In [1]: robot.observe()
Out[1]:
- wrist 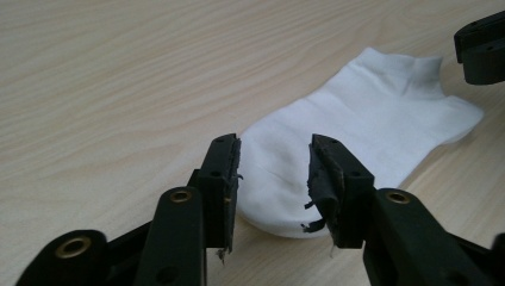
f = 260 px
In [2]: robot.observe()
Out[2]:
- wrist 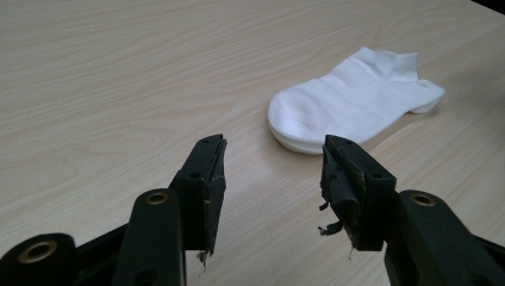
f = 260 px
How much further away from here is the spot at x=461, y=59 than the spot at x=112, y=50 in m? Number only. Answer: 0.06
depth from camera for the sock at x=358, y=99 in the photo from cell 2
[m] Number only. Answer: 0.24
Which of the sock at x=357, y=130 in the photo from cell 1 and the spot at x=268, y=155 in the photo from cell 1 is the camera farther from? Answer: sock at x=357, y=130 in the photo from cell 1
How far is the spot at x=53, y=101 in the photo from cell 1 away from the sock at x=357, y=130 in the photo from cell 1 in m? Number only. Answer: 0.20
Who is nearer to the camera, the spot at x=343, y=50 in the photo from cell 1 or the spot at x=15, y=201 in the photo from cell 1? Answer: spot at x=15, y=201 in the photo from cell 1
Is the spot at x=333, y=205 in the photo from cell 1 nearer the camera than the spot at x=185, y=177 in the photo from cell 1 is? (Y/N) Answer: Y.
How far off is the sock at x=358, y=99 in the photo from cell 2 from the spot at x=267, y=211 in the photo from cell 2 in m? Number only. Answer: 0.14
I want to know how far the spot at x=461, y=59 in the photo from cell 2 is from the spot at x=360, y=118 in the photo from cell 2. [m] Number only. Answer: 0.21
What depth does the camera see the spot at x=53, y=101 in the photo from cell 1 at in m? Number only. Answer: 0.16
